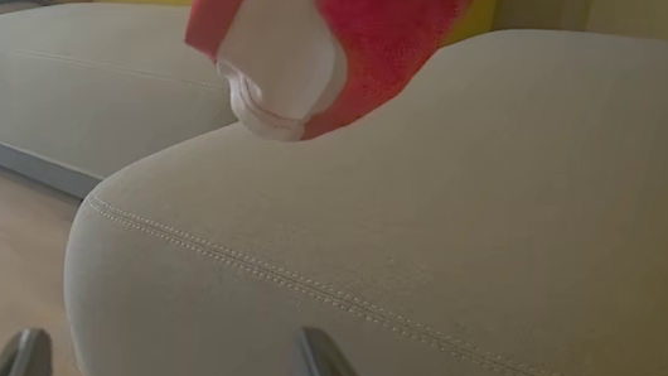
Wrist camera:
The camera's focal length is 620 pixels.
Query: Next: the surface at (62, 304) or the surface at (392, 5), which is closer to the camera? Use a full sentence.
Result: Of the two, the surface at (62, 304) and the surface at (392, 5), the one nearest the camera is the surface at (392, 5).
Query: Depth estimate for the surface at (284, 294), please. Use a full sentence.
Result: Measured from the camera, the surface at (284, 294) is 18.5in away.
Query: what is distance of the surface at (28, 285) to the camera
Use a full sentence.
Result: From the lens, the surface at (28, 285) is about 39.0in away.
Query: Guess how far the surface at (395, 168) is from the lens. Use a full sentence.
Result: The camera is separated from the surface at (395, 168) by 23.2in.
Query: what depth is the surface at (22, 8) at
Use a full sentence.
Result: The picture puts the surface at (22, 8) at a depth of 65.1in.
